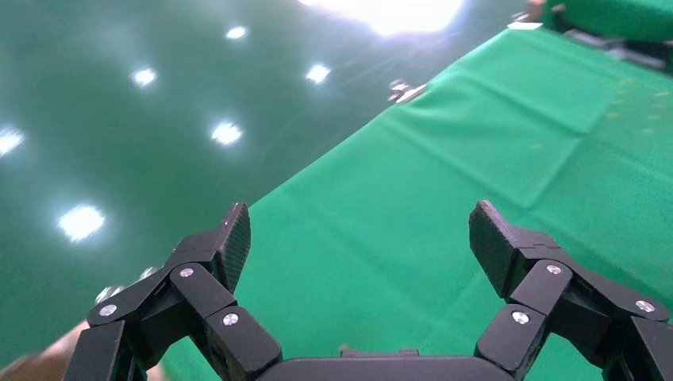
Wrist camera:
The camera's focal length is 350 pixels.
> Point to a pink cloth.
I can't answer that: there isn't a pink cloth in the photo.
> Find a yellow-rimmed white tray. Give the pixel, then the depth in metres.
I can't find the yellow-rimmed white tray in this picture.
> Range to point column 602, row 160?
0.655 m
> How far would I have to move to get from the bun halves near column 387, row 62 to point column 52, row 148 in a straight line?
I can't find the bun halves in this picture.
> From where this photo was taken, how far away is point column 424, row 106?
0.718 m
